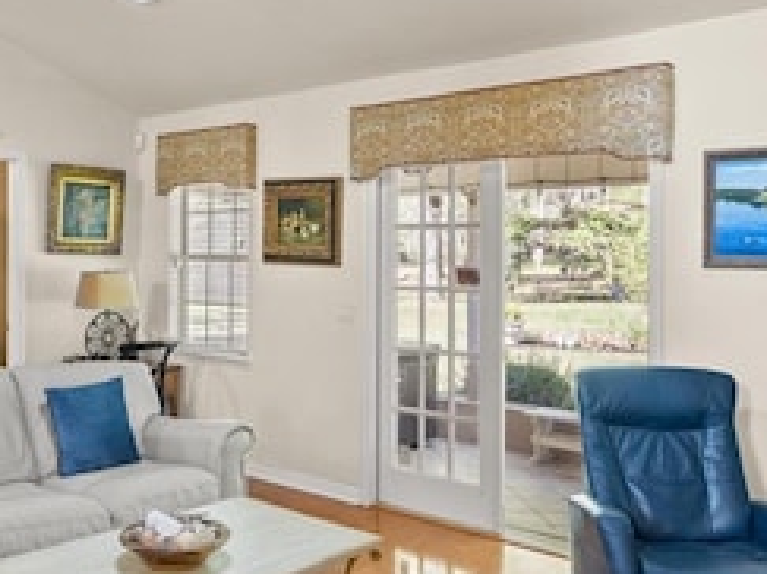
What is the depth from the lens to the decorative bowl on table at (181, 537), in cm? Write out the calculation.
Edges: (119, 534), (226, 544)
True size across the view ~ 32.5 cm
Size in pixels = sqrt((226 - 119)**2 + (544 - 534)**2) = 107 px
Focal length ~ 870 px
Distance = focal length * true size / size in pixels = 870 * 32.5 / 107 = 264.3 cm
